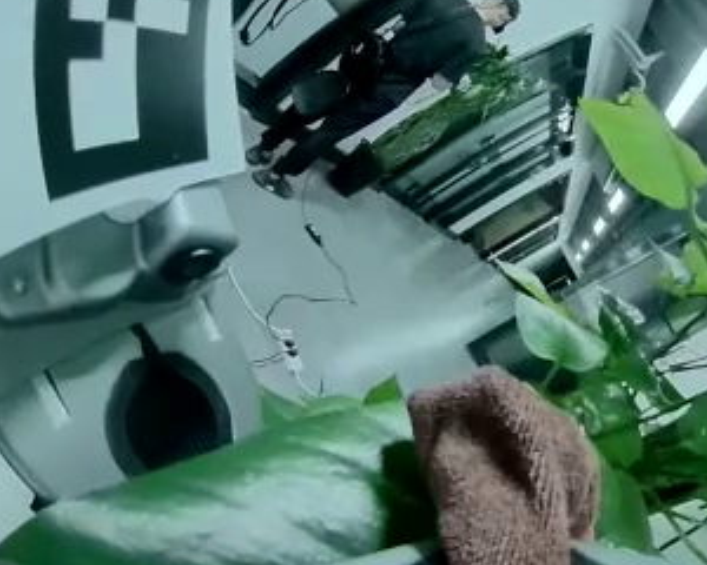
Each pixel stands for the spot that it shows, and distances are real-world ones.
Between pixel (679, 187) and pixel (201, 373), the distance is 19.0 in.
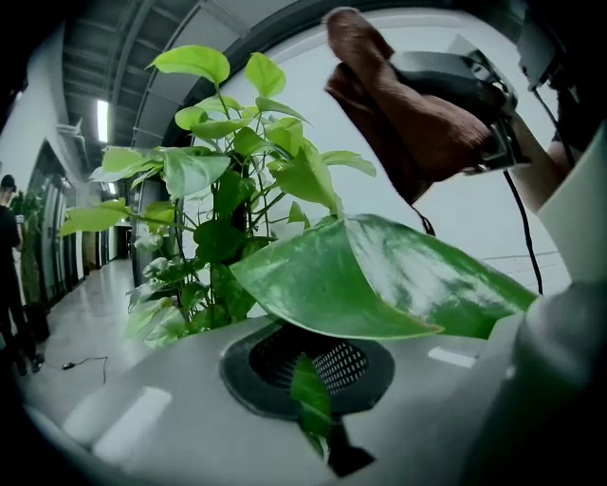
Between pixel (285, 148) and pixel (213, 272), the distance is 10.3 in.
